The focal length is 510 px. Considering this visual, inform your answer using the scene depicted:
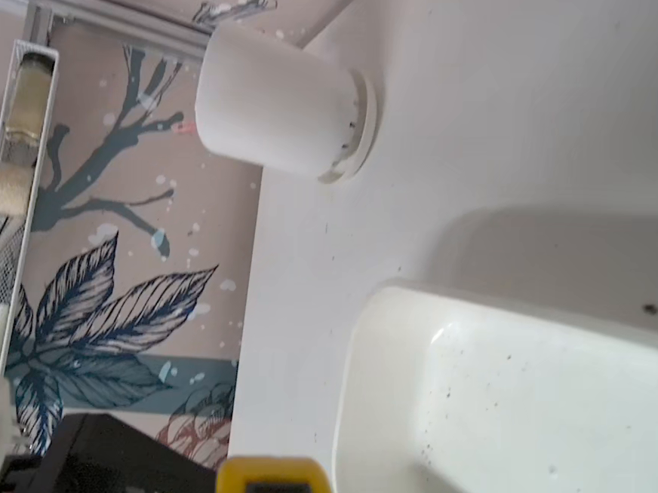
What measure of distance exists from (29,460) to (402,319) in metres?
0.255

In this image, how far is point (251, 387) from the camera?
699 mm

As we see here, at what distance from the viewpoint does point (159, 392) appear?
77.3 cm

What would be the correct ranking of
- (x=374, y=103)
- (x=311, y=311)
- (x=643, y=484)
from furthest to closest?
1. (x=311, y=311)
2. (x=374, y=103)
3. (x=643, y=484)

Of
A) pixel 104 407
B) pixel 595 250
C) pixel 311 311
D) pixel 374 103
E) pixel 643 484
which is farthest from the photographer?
pixel 104 407

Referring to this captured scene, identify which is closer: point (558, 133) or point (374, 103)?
point (558, 133)

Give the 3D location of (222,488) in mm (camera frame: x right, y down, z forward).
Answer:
(-19, 40, 89)

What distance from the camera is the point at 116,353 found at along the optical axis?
2.445 feet

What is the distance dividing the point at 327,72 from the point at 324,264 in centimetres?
18.9

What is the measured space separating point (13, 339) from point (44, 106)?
314 mm

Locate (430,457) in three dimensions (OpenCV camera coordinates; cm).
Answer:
(7.0, 14.0, 37.4)

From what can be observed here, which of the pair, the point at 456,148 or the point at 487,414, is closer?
the point at 487,414

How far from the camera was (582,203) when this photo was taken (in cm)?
30.5

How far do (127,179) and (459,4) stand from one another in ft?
1.782

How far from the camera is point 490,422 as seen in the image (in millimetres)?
334

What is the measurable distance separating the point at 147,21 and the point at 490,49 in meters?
0.569

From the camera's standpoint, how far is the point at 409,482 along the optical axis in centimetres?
38.0

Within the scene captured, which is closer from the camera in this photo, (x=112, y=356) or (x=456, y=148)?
(x=456, y=148)

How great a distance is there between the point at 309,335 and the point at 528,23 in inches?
13.82

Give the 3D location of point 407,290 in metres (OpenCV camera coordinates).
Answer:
(0.047, 0.026, 0.324)

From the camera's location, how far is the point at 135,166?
0.767m

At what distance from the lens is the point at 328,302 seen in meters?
0.543

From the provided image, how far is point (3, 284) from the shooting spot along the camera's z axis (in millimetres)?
633
